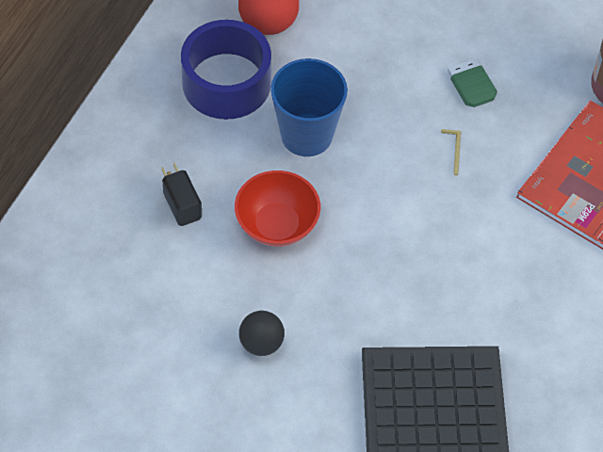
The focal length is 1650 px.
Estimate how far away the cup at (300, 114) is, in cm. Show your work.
Real size ≈ 9.8 cm
Endpoints: (288, 150), (319, 59)
Apparent size = √((319 - 288)² + (150 - 59)²) = 96 px
Depth = focal length · real size / apparent size = 1650 · 9.8 / 96 = 168.4 cm
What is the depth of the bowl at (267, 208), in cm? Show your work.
Real size ≈ 8.3 cm
Endpoints: (235, 208), (319, 208)
Apparent size = 319 - 235 = 84 px
Depth = focal length · real size / apparent size = 1650 · 8.3 / 84 = 163.0 cm
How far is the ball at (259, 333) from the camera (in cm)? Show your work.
Real size ≈ 4.1 cm
Endpoints: (239, 333), (284, 333)
Apparent size = 284 - 239 = 45 px
Depth = focal length · real size / apparent size = 1650 · 4.1 / 45 = 150.3 cm
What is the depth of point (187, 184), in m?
1.627
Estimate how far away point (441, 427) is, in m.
1.517
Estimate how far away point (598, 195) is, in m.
1.662
